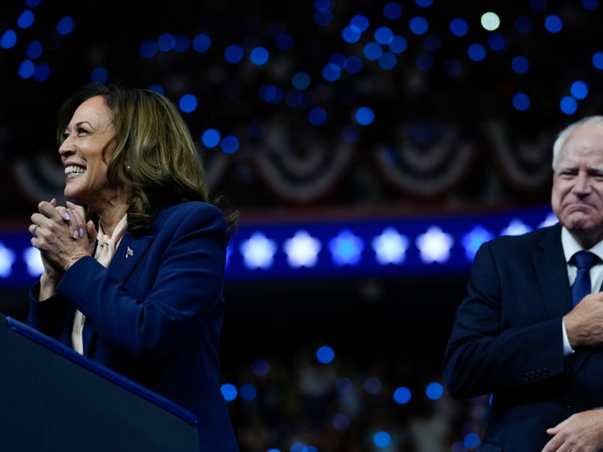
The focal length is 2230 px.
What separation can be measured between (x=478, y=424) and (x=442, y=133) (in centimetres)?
327

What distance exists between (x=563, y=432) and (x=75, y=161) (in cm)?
121

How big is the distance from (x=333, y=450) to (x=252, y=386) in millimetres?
4672

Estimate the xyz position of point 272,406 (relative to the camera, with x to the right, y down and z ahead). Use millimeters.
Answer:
(-296, 1838, 22646)

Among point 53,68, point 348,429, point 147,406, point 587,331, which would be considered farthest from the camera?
point 53,68

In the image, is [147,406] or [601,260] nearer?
[147,406]

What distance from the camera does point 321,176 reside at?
71.9 feet

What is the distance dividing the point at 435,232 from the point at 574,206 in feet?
54.3

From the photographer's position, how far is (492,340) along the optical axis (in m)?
5.19

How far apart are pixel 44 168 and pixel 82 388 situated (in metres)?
18.7

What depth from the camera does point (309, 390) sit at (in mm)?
22485

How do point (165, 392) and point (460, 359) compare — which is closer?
point (165, 392)

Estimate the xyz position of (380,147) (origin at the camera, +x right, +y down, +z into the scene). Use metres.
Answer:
(0.81, -0.80, 22.82)

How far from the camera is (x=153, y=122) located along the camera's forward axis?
472 cm

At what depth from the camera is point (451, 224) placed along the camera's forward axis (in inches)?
861

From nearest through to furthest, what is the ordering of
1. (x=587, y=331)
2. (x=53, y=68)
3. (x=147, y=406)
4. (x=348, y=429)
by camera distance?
1. (x=147, y=406)
2. (x=587, y=331)
3. (x=348, y=429)
4. (x=53, y=68)

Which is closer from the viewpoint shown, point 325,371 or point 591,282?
point 591,282

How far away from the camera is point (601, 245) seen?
5.45 m

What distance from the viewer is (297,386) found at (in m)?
23.2

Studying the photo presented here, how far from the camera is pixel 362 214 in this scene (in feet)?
72.6

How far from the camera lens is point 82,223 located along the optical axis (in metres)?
4.42

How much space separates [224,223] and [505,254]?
130 centimetres

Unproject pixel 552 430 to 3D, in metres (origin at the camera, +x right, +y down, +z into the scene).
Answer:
(0.55, 0.45, 4.86)
